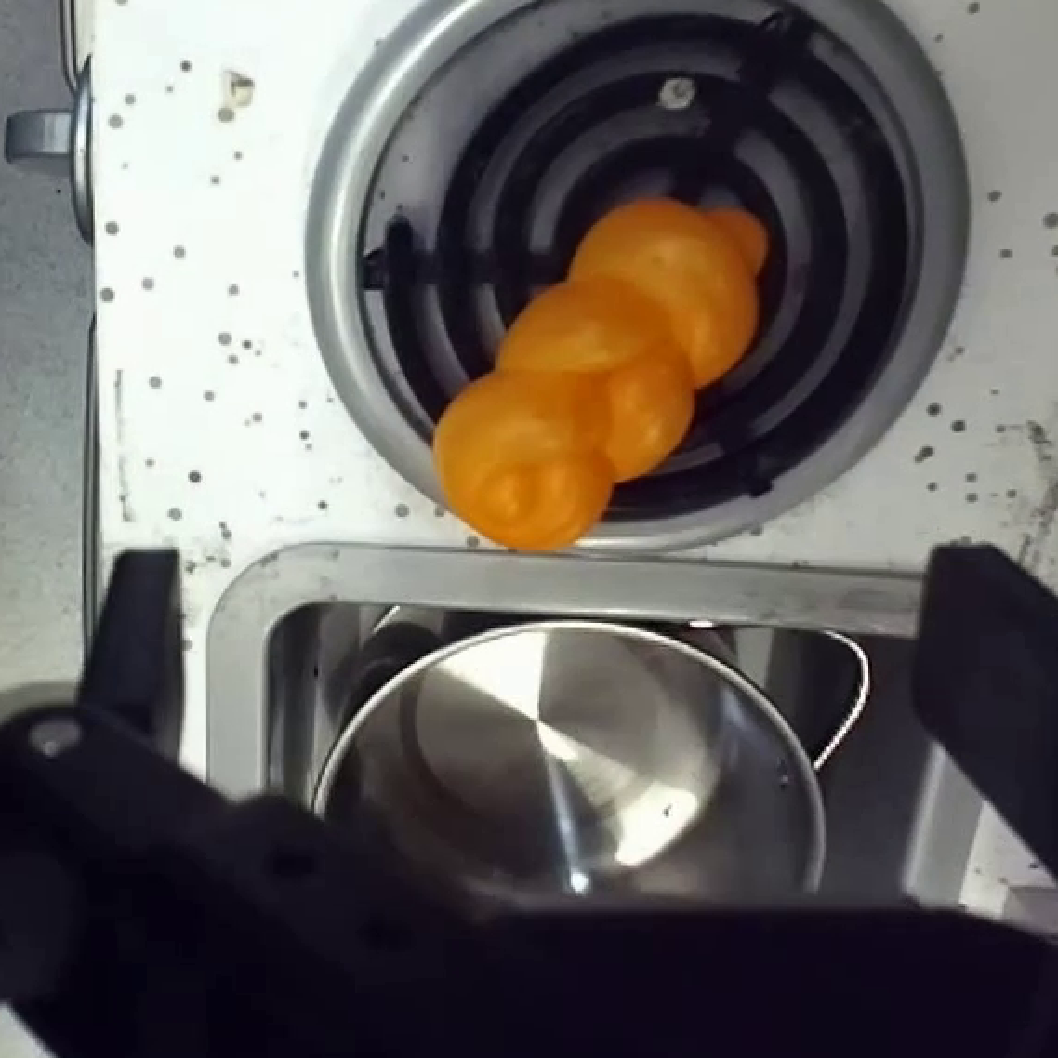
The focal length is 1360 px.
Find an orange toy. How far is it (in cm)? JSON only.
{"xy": [603, 348], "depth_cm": 25.9}
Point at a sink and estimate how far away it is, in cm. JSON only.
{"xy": [735, 594], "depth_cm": 31.6}
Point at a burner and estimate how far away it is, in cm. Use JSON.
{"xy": [865, 240], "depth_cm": 27.5}
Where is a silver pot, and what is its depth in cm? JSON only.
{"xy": [568, 761], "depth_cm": 37.7}
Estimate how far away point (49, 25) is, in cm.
85.9
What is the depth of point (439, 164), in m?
0.281
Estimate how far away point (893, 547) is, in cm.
31.3
